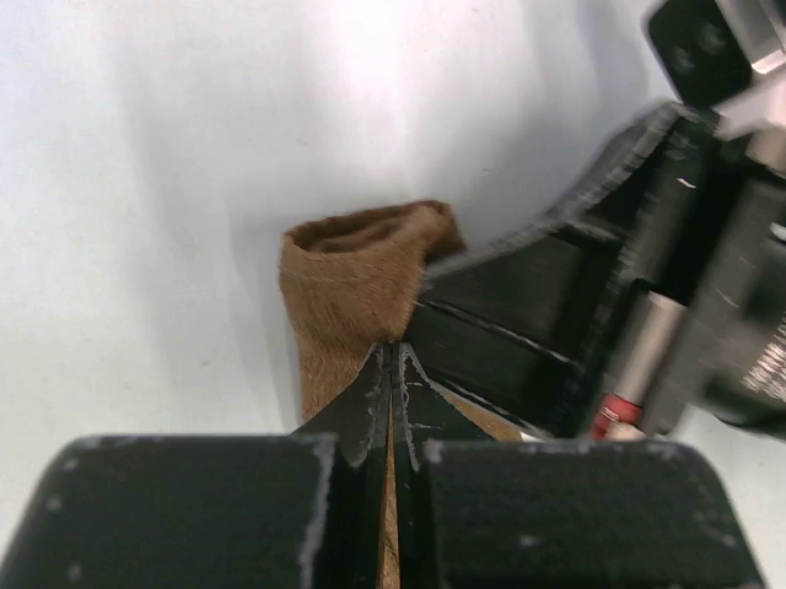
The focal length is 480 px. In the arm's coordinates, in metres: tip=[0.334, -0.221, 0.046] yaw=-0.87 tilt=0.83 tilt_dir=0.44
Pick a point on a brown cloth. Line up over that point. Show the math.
Brown cloth: pixel (350, 275)
Spot straight below the gripper: (385, 346)
Error right in the picture ≈ -0.010 m
Error up in the picture ≈ 0.022 m
Picture right, in the arm's axes = (cos(yaw), sin(yaw)) = (cos(-0.87), sin(-0.87)) = (0.645, -0.764)
Picture up, in the arm's axes = (-sin(yaw), cos(yaw)) = (0.764, 0.645)
Move = error right × picture right + error up × picture up = -0.010 × (0.645, -0.764) + 0.022 × (0.764, 0.645) = (0.010, 0.022) m
New position = tip + move = (0.334, -0.221) + (0.010, 0.022) = (0.344, -0.199) m
Length of the move = √(0.010² + 0.022²) = 0.024 m
Lined up before moving (within 0.02 m)? 0.024 ≥ 0.02, so no
